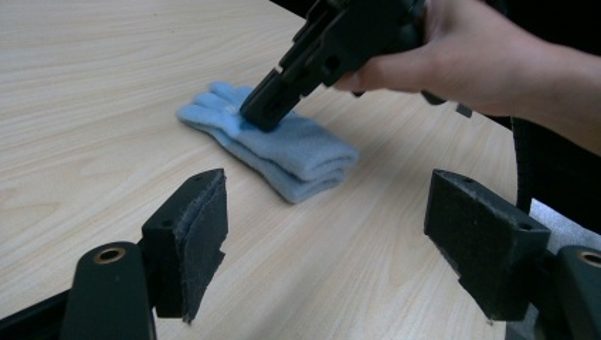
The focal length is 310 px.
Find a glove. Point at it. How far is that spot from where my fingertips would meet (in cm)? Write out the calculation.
Where the fingertips would meet: at (326, 190), depth ~ 11.4 cm
Glove: at (305, 150), depth ~ 20.3 cm
Forward = object depth - fingertip depth = 20.3 - 11.4 = 8.9 cm
Right of the fingertips ~ -0.6 cm
Down from the fingertips ~ -2.0 cm
Straight-line distance = sqrt(forward**2 + right**2 + down**2) = sqrt(8.9**2 + (-0.6)**2 + (-2.0)**2) = 9.1 cm
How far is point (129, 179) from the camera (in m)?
0.185
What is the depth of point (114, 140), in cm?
20.4
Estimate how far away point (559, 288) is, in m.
0.061
